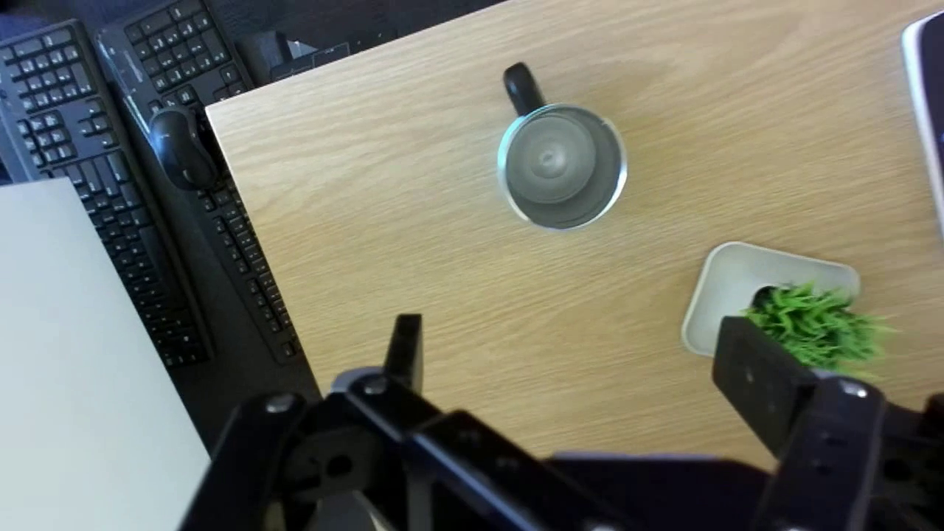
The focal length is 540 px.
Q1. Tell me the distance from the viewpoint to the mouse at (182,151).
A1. Roughly 24.2in from the viewpoint.

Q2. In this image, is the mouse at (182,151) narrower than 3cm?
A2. no

